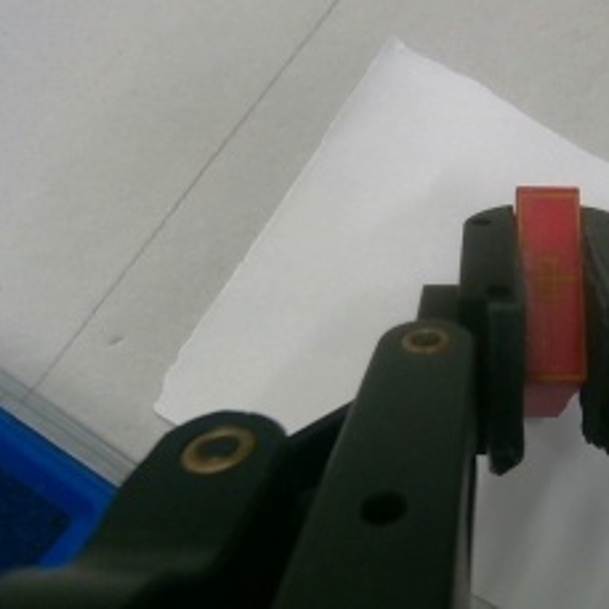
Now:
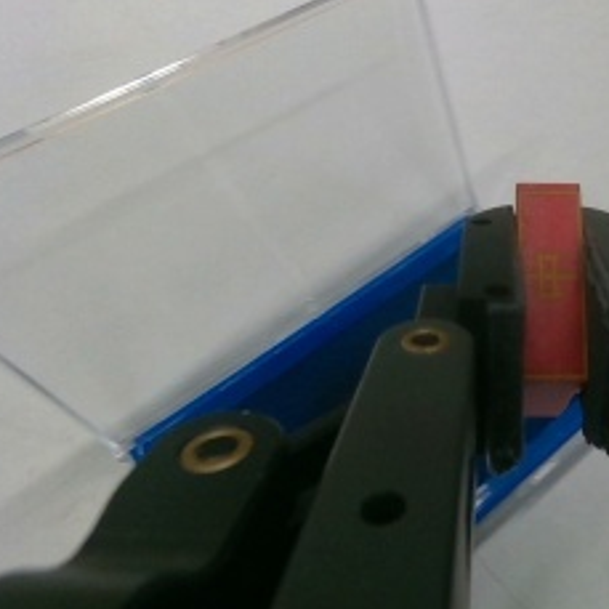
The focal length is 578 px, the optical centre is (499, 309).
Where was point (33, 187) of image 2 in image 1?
out of view
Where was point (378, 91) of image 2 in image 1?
out of view
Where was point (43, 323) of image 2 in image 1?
out of view
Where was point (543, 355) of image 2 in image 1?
moved
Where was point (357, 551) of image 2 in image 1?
on the gripper
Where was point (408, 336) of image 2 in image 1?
on the gripper
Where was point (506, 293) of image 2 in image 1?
on the gripper
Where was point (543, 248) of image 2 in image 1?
moved
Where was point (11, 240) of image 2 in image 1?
out of view
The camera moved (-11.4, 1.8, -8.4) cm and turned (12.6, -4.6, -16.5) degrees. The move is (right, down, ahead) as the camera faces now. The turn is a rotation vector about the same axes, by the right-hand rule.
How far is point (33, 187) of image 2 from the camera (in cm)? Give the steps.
Match in image 1: out of view, so can't triangulate
Depth by eye ≈ 21.5 cm
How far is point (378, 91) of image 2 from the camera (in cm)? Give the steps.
Match in image 1: out of view, so can't triangulate
Depth by eye ≈ 25.2 cm
